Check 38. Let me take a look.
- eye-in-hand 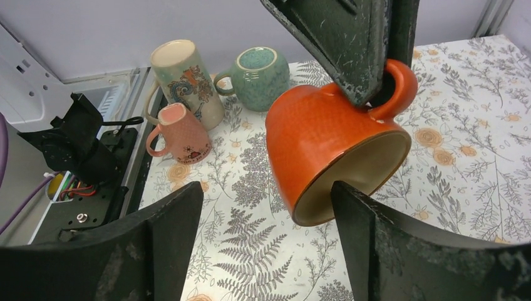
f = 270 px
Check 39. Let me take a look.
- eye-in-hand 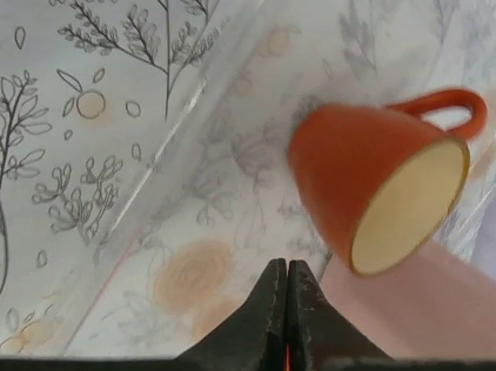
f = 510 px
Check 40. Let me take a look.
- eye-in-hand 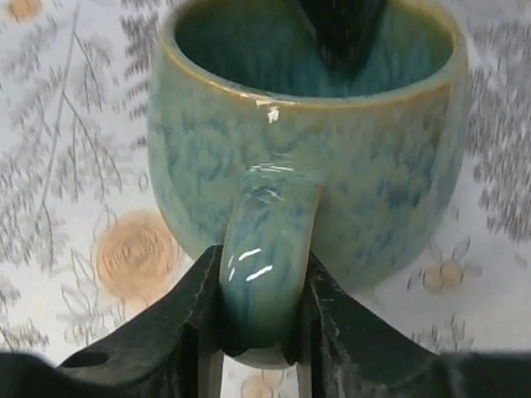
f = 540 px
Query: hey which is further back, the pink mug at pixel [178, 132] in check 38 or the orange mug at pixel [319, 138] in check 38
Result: The pink mug.
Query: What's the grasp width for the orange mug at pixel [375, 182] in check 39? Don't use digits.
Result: Sixty-seven millimetres.
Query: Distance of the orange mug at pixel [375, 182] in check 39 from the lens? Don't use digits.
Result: One hundred seventy-one millimetres.
